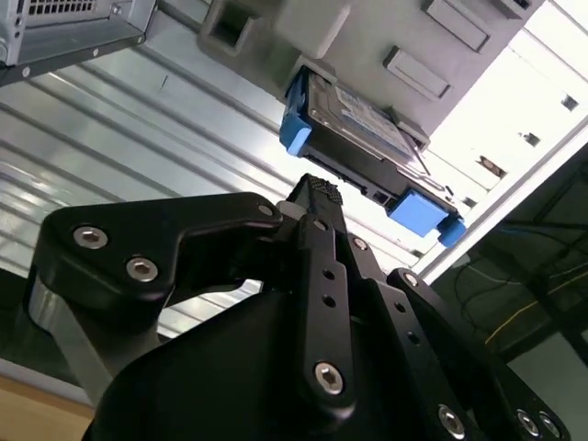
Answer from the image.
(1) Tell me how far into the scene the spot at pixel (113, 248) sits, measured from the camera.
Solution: 7.2 cm.
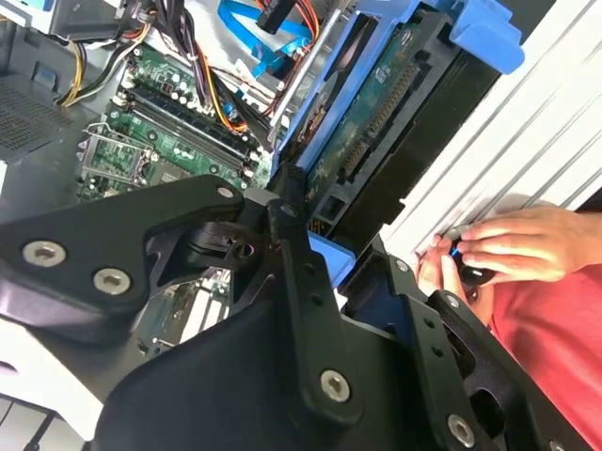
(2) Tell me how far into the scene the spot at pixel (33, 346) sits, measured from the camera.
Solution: 6.0 cm.
